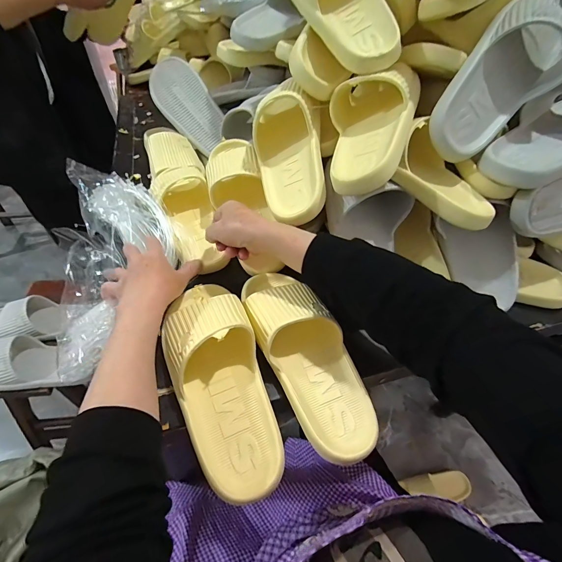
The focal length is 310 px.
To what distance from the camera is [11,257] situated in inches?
75.64

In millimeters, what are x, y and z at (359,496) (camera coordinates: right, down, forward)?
(131, 360, 521)

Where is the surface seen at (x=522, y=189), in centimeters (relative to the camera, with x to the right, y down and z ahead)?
(30.0, -11.4, 38.8)

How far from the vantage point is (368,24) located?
0.400 metres

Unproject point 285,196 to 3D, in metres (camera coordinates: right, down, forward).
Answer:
(0.006, -0.119, 0.440)

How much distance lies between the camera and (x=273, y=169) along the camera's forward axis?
0.465m

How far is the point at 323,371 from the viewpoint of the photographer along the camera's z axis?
14.85 inches

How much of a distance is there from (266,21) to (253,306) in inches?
21.45

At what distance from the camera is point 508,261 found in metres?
0.440

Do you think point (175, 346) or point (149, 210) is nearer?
point (175, 346)

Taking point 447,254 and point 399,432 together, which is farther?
point 399,432

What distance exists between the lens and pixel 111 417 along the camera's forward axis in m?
0.250

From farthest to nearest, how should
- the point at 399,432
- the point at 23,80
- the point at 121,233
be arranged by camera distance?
the point at 399,432
the point at 23,80
the point at 121,233

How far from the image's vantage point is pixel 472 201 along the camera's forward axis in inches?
15.69

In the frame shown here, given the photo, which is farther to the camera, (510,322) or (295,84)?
(295,84)

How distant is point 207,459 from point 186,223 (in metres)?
0.348

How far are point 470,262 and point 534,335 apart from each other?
0.227 m

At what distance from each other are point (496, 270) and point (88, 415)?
1.703ft

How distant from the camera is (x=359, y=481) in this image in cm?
55.3

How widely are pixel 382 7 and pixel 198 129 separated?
0.407 m

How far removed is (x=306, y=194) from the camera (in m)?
0.424

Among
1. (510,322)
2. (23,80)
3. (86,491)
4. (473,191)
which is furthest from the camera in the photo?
(23,80)

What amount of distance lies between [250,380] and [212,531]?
0.389 m
